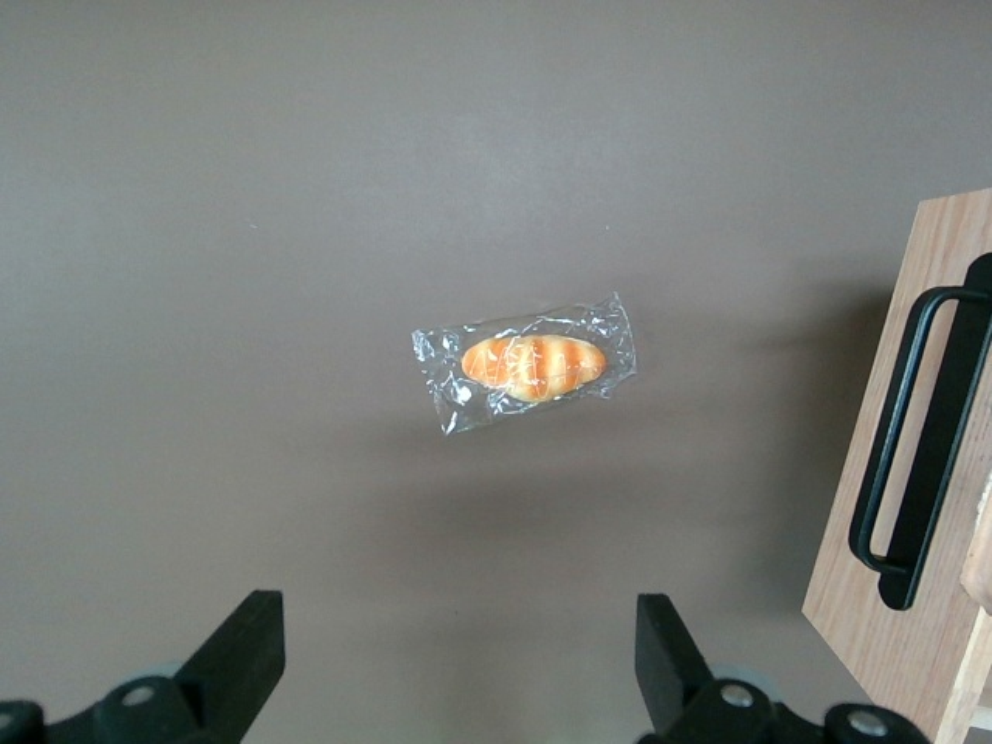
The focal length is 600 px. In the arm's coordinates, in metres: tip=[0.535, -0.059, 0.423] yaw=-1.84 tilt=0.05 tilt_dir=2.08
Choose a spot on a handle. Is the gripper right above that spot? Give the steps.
Handle: pixel (901, 566)
Spot straight below the gripper: (499, 349)
Error right in the picture ≈ 0.240 m
Error up in the picture ≈ -0.095 m
Picture right, in the arm's axes = (cos(yaw), sin(yaw)) = (cos(-1.84), sin(-1.84)) = (-0.266, -0.964)
Picture up, in the arm's axes = (-sin(yaw), cos(yaw)) = (0.964, -0.266)
Move = error right · picture right + error up · picture up = 0.240 · (-0.266, -0.964) + (-0.095) · (0.964, -0.266) = (-0.155, -0.206) m
New position = tip + move = (0.535, -0.059) + (-0.155, -0.206) = (0.380, -0.265) m
Length of the move = √((-0.155)² + (-0.206)²) = 0.258 m
Lined up (within 0.02 m)? 0.258 ≥ 0.02, so no
